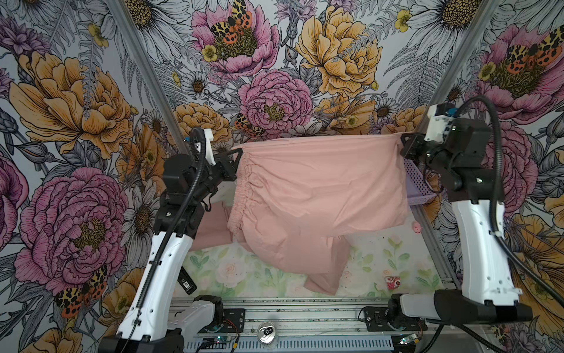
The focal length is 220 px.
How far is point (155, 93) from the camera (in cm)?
92.6
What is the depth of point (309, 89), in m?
0.965
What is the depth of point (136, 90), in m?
0.841
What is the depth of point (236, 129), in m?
1.108
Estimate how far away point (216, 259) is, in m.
0.896
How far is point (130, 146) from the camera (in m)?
0.803
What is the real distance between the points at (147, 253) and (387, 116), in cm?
120.9
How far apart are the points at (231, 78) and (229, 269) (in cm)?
76.8
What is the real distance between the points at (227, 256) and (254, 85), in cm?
71.6
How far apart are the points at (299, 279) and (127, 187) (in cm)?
70.4
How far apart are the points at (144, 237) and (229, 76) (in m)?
0.730
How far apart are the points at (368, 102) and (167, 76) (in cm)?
86.3
